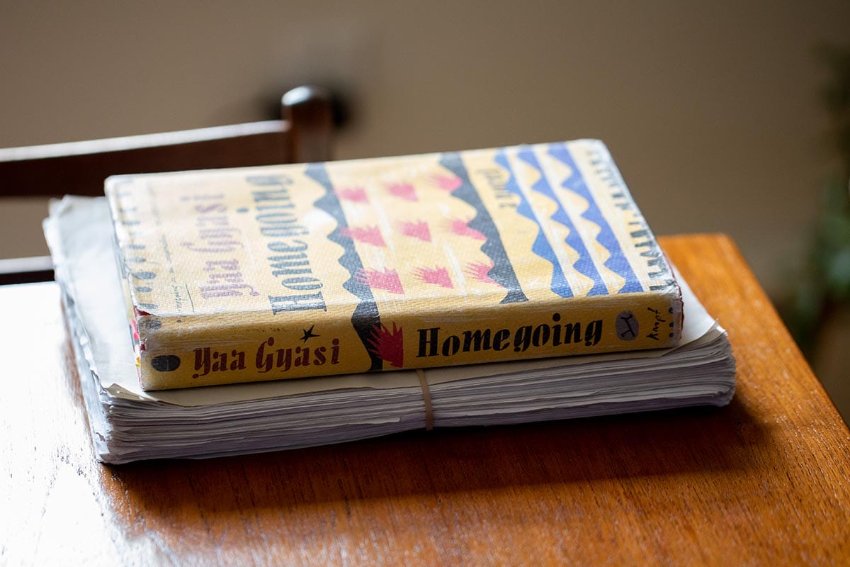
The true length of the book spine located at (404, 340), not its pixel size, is 23.3 cm.
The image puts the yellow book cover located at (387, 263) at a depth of 66.3 cm.
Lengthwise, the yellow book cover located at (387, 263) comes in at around 24.2 cm.
